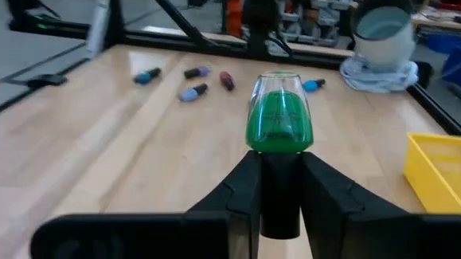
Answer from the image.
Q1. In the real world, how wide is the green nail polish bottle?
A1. 0.023 m

